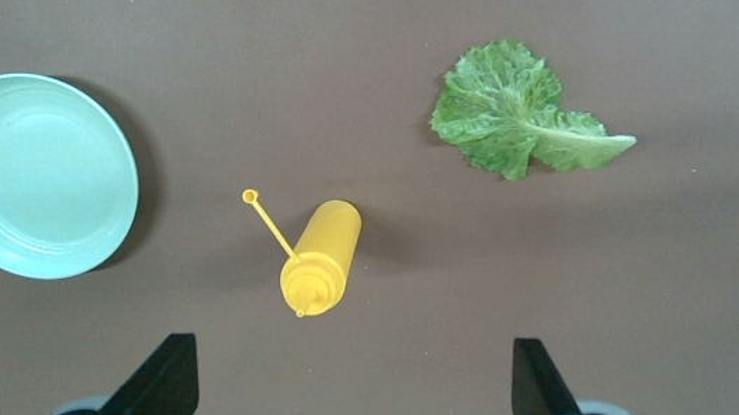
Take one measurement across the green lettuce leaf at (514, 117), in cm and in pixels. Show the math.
True size ≈ 14.0 cm
Edge pixels: (455, 66), (572, 167)
Size in the image = √((572 − 455)² + (167 − 66)²) = 155 px
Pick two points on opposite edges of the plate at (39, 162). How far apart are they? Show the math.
True size ≈ 19.8 cm
Edge pixels: (41, 75), (41, 277)
Size in the image = 277 − 75 = 202 px
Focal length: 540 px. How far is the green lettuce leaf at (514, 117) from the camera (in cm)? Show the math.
Distance from the camera = focal length × true size ÷ size in the image = 540 × 14.0 ÷ 155 = 48.8 cm
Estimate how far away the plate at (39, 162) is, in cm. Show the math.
Distance from the camera = focal length × true size ÷ size in the image = 540 × 19.8 ÷ 202 = 52.9 cm
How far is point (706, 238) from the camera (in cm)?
51.9
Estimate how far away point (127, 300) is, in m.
0.552
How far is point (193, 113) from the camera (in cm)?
51.1
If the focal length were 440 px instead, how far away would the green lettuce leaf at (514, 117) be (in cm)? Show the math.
Distance from the camera = focal length × true size ÷ size in the image = 440 × 14.0 ÷ 155 = 39.7 cm
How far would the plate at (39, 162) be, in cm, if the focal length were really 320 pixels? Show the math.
Distance from the camera = focal length × true size ÷ size in the image = 320 × 19.8 ÷ 202 = 31.4 cm
